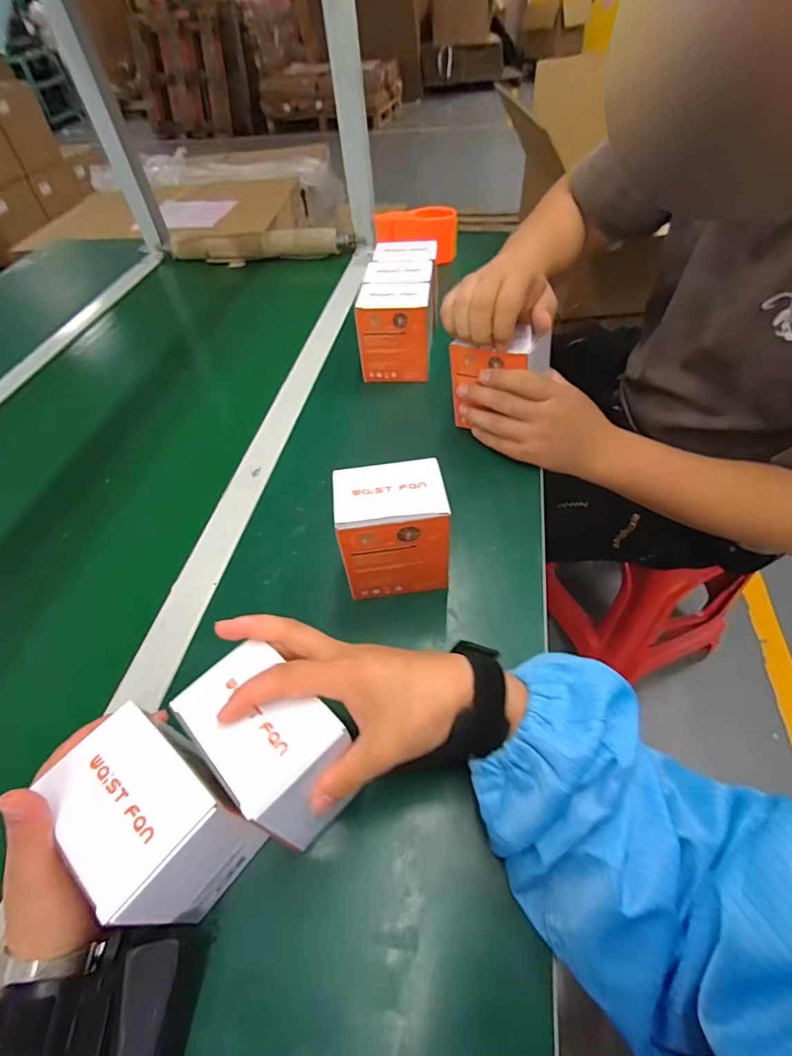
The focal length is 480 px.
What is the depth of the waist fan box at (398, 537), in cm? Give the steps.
Edge pixels: (391, 463), (391, 596)
Real span ≈ 11.4 cm
Apparent span = 596 − 463 = 133 px
Depth = focal length × real span / apparent span = 480 × 11.4 / 133 = 41.1 cm
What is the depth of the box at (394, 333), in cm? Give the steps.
Edge pixels: (393, 284), (393, 383)
Real span ≈ 12.7 cm
Apparent span = 383 − 284 = 99 px
Depth = focal length × real span / apparent span = 480 × 12.7 / 99 = 61.6 cm
